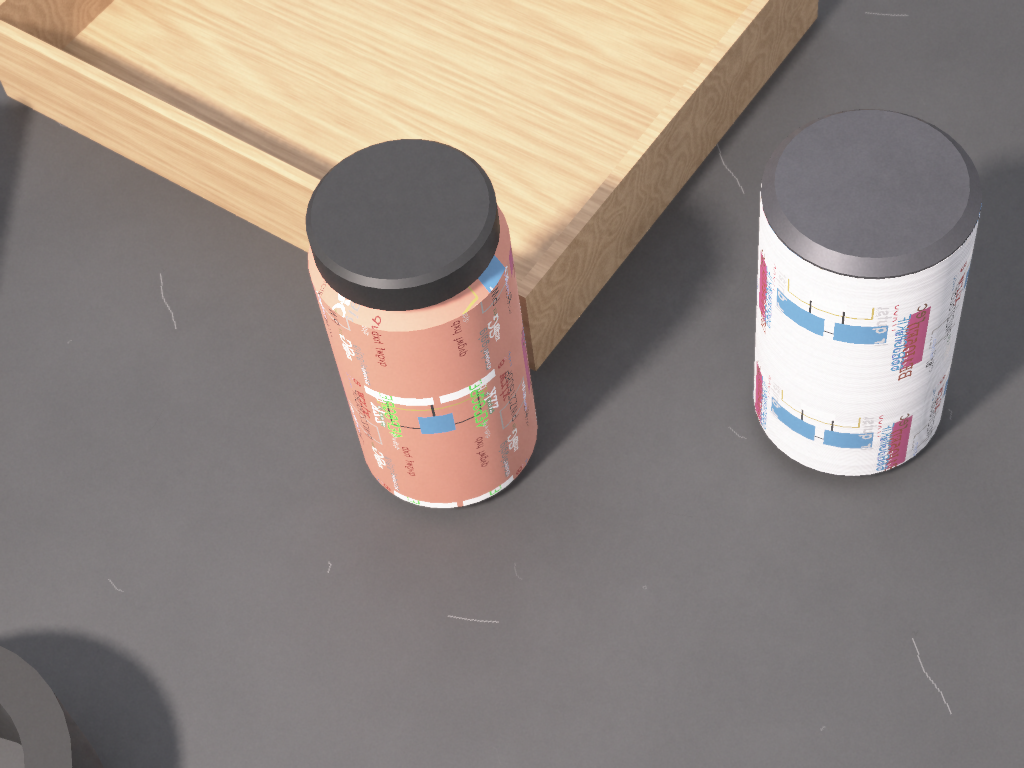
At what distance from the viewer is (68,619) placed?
0.63 metres

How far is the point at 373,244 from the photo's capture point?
544 millimetres

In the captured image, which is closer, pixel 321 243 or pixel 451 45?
pixel 321 243

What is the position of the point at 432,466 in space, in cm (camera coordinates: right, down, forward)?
(-2.7, 2.8, 61.5)

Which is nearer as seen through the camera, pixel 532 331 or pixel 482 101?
pixel 532 331

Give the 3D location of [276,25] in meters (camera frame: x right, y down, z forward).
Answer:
(-0.100, -0.153, 0.781)

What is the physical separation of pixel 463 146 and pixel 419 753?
256mm

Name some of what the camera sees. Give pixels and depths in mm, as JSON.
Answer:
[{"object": "can", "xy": [860, 287], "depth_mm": 543}]

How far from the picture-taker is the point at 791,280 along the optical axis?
55.8 centimetres

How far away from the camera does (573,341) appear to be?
680mm

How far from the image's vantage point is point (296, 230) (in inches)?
27.79

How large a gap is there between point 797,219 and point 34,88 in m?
0.36

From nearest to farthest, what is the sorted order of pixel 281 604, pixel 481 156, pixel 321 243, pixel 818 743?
1. pixel 321 243
2. pixel 818 743
3. pixel 281 604
4. pixel 481 156

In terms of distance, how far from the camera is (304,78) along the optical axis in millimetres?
762

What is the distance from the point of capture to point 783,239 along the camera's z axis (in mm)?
549

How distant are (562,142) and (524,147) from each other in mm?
15

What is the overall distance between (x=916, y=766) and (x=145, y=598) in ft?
0.87

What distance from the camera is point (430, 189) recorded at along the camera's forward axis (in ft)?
1.82
